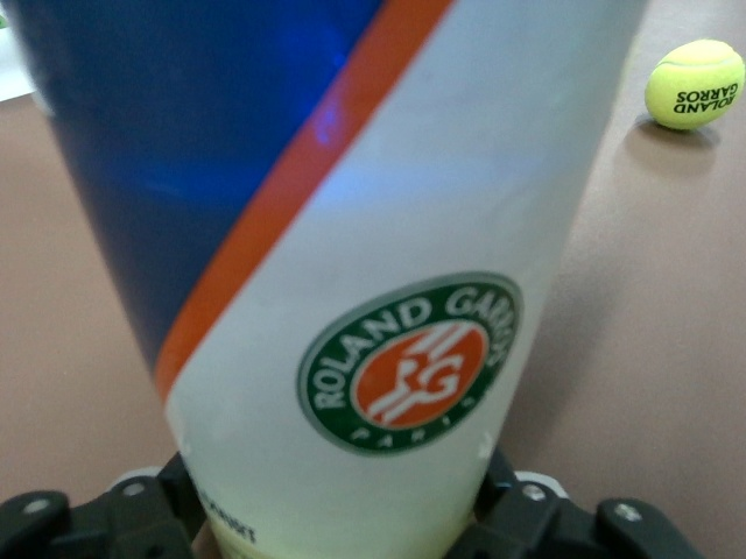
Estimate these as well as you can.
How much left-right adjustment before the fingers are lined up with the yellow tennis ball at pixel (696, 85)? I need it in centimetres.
25.9 centimetres right
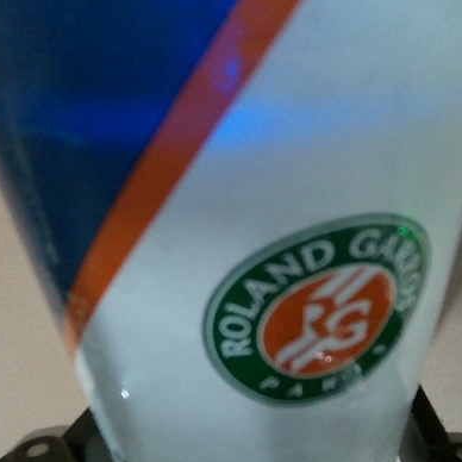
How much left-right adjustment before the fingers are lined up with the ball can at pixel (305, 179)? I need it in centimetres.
1.2 centimetres right
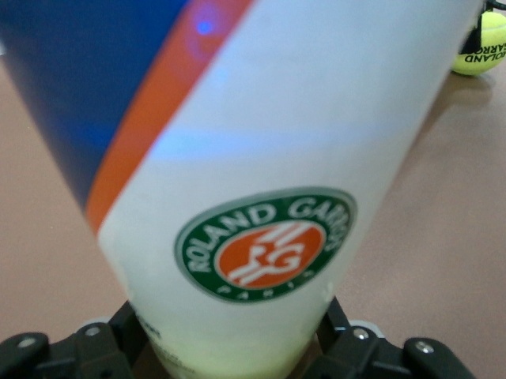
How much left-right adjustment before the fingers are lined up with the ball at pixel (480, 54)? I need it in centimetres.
26.8 centimetres right
